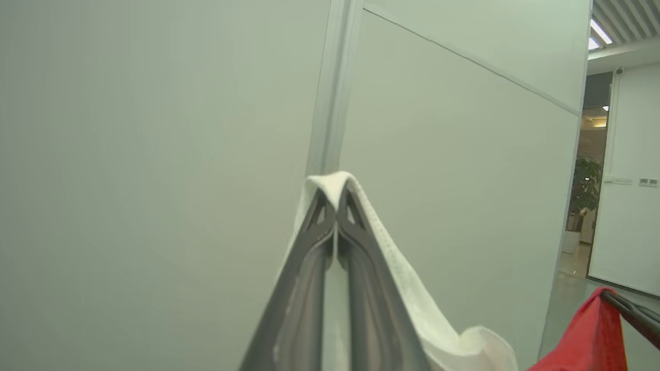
[INFO] pixel of the pale wall: (138, 150)
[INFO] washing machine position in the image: Washing machine not visible
[INFO] camera-nearest of the spot at pixel (327, 81) and the spot at pixel (391, 189): The spot at pixel (327, 81)
